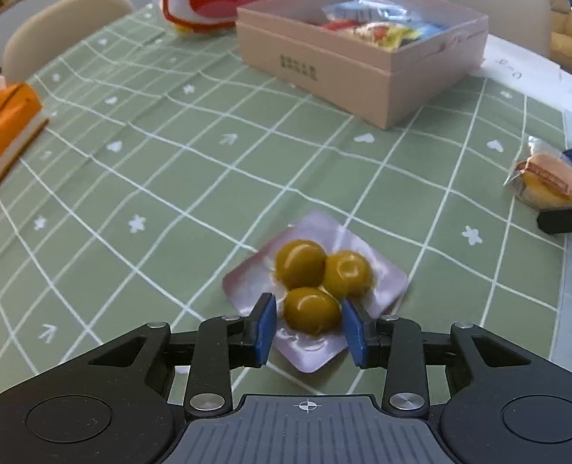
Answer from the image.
<question>Report the depth value at the open pink box near (364, 73).
A. 5 in
B. 16 in
C. 9 in</question>
<answer>C</answer>
<question>Check: the pastry near (548, 179) nearer than 4 in to camera?
A. No
B. Yes</question>
<answer>A</answer>
<question>Work out how far the open pink box near (364, 73) is from the pastry near (548, 179).
A. 6 in
B. 9 in
C. 4 in</question>
<answer>A</answer>
<question>I want the one farther from the camera, the spot at (549, 311) or the spot at (530, 194).
A. the spot at (549, 311)
B. the spot at (530, 194)</question>
<answer>B</answer>
<question>Does the spot at (477, 253) appear closer to the camera than the spot at (492, 143) in this picture?
A. No
B. Yes</question>
<answer>B</answer>
<question>Of the two, the spot at (395, 422) and the spot at (157, 187), which is closest to the camera?
A. the spot at (395, 422)
B. the spot at (157, 187)</question>
<answer>A</answer>
